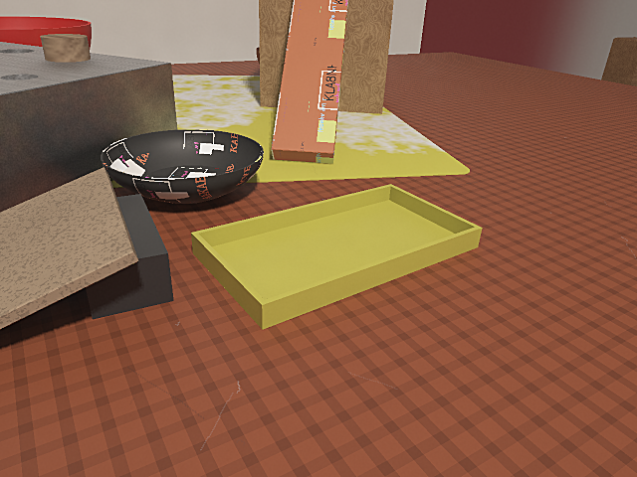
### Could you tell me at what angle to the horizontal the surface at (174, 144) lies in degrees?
56

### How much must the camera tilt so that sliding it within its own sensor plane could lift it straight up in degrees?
28

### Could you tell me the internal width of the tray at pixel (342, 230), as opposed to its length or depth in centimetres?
7

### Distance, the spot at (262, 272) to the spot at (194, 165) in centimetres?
15

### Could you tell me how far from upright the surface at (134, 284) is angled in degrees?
0

